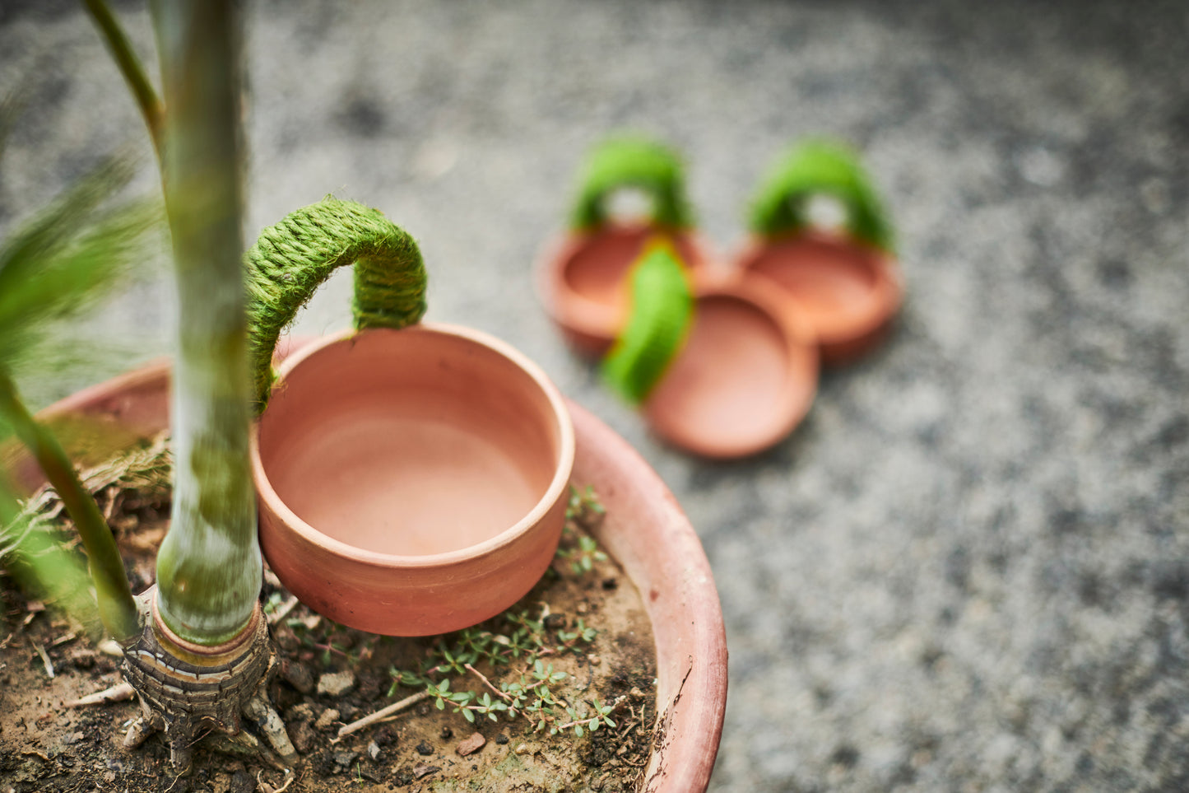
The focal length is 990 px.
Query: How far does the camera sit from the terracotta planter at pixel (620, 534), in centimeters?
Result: around 39 centimeters
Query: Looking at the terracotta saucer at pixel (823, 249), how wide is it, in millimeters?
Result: around 113 millimeters
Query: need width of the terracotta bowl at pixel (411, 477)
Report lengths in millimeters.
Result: around 115 millimeters
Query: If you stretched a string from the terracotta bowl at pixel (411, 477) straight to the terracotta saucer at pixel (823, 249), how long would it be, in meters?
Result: around 0.42 meters
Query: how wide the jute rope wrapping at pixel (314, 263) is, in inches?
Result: around 2 inches
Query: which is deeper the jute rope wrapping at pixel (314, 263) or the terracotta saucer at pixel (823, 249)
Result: the terracotta saucer
